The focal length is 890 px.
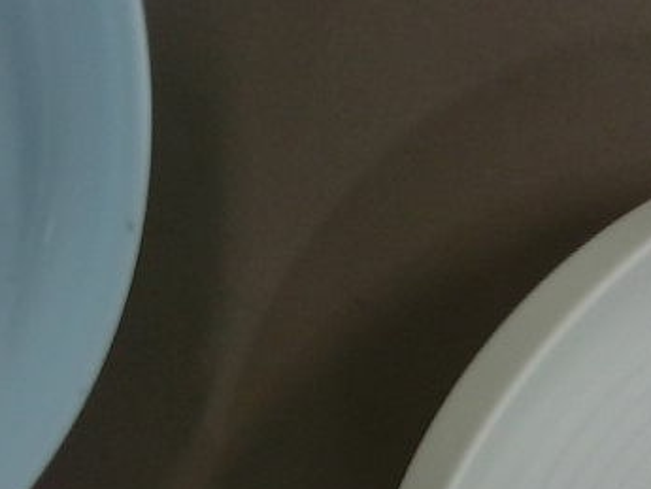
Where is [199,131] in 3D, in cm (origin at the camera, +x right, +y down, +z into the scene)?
(-2.0, -1.8, 14.2)

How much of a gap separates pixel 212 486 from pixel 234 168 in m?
0.059

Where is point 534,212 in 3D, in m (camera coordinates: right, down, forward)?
(0.039, -0.006, 0.168)

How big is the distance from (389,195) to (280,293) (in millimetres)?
26

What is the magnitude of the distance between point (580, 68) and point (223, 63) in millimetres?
66

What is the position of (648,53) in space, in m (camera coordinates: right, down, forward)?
(0.060, -0.035, 0.167)

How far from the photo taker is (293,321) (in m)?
0.157

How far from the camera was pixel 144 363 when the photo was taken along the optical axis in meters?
0.150

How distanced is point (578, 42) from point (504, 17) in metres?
0.016

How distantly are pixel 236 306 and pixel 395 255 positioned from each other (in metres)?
0.030

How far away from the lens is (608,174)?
0.562 feet

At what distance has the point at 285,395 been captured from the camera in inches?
6.33

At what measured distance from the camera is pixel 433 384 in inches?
6.73

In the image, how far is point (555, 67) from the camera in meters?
0.161

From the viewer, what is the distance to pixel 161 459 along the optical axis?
0.511 feet

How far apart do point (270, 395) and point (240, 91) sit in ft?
0.179

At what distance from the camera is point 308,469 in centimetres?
16.7

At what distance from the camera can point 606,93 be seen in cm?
16.6
